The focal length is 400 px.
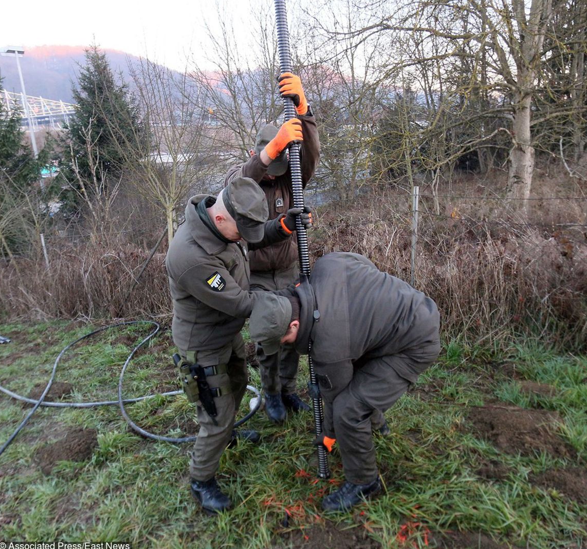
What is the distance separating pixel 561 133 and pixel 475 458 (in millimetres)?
13344

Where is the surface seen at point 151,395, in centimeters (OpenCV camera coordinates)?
(-139, 118, 395)

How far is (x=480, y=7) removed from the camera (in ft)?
26.1

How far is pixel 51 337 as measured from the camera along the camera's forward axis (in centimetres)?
600

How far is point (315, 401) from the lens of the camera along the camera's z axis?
107 inches

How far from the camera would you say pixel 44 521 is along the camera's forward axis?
8.39 ft

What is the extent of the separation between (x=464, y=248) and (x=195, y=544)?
147 inches

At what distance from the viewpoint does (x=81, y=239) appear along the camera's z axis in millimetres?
8361

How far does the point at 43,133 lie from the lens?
19099 millimetres

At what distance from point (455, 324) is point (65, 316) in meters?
6.01

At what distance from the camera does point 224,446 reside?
8.43 ft

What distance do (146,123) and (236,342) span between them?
19.4ft

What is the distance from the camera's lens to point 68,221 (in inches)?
601

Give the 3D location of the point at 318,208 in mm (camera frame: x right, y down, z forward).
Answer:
(604, -1594, 9813)

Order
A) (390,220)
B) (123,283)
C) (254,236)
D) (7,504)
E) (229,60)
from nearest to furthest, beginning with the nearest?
(254,236)
(7,504)
(390,220)
(123,283)
(229,60)

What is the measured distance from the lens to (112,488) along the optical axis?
2806 mm

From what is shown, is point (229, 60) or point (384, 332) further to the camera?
point (229, 60)

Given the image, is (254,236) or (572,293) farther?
(572,293)

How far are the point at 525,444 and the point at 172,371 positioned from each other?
3.42 meters

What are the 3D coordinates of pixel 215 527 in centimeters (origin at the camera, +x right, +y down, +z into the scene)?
(-47, 152, 243)

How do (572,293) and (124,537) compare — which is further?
(572,293)

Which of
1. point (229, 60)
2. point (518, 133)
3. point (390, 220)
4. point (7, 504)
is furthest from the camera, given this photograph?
point (229, 60)

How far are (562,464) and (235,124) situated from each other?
12.4 metres
